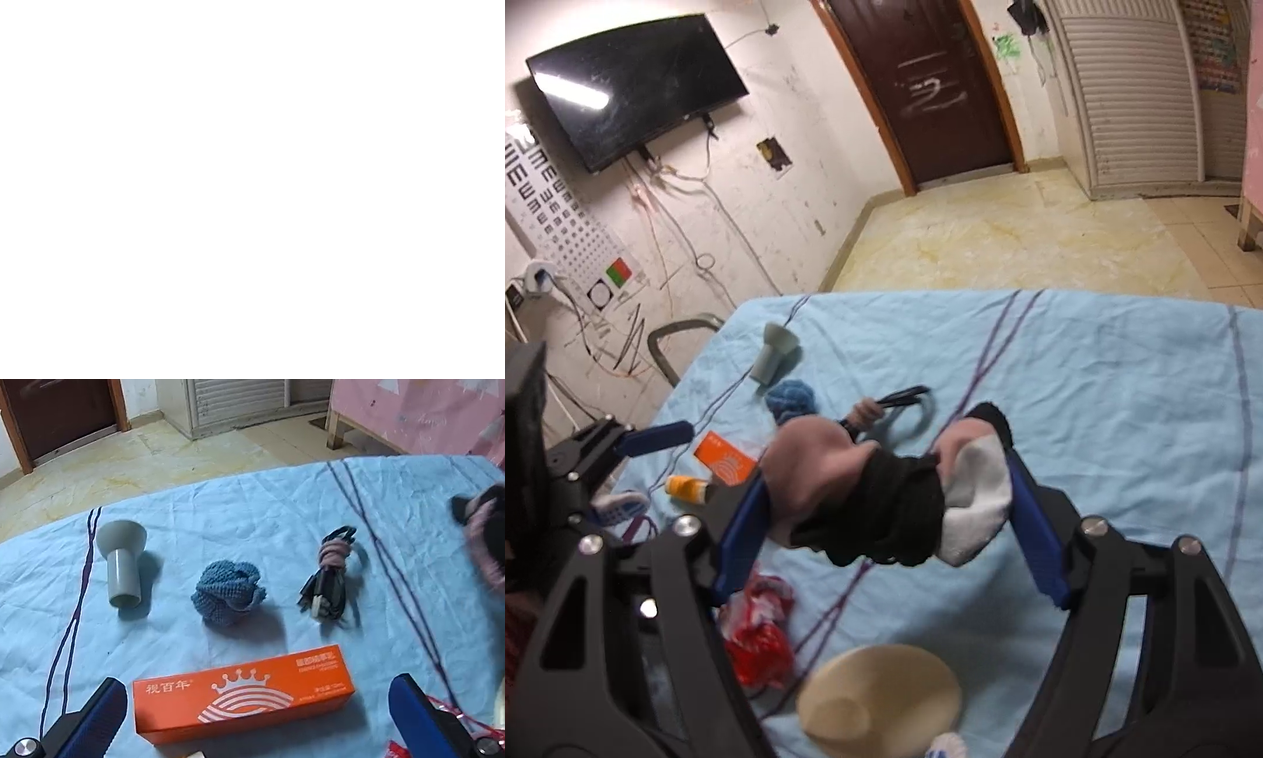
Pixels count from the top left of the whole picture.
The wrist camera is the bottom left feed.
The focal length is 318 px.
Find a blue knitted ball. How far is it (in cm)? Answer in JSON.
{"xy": [228, 591], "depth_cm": 15.1}
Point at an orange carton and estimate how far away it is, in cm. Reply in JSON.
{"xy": [244, 699], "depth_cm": 12.0}
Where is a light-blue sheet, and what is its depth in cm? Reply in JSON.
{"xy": [264, 508], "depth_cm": 23.0}
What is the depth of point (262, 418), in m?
2.053
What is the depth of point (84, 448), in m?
2.004
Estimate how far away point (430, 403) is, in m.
1.130
